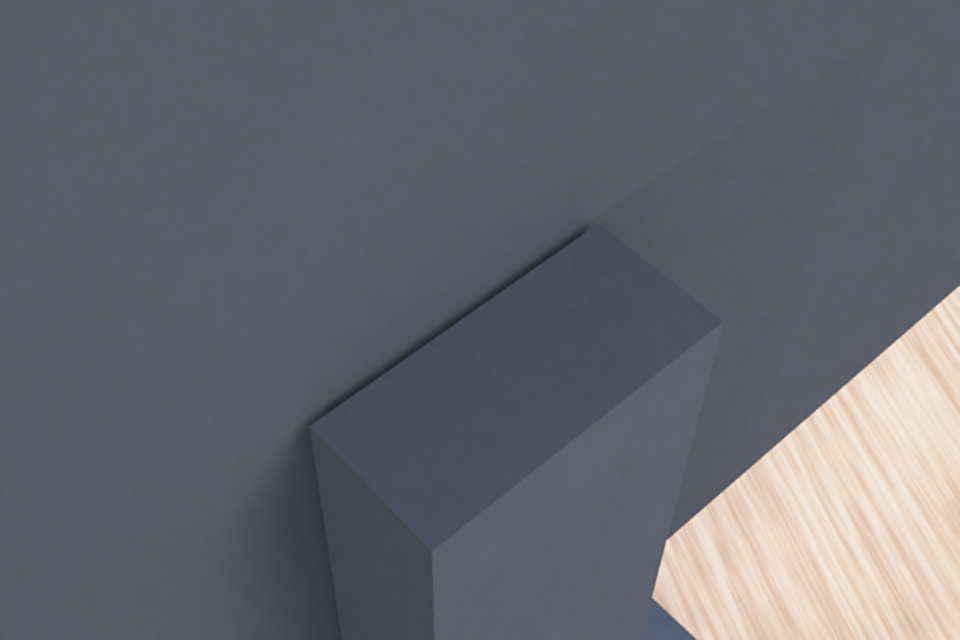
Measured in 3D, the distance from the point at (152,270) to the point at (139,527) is 4.3 cm.
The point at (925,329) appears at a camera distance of 54.7 cm.
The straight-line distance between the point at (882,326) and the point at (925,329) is 19.4 cm.
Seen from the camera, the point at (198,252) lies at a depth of 14.4 cm.
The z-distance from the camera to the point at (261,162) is 14.2 cm.
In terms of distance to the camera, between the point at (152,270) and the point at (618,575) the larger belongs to the point at (618,575).
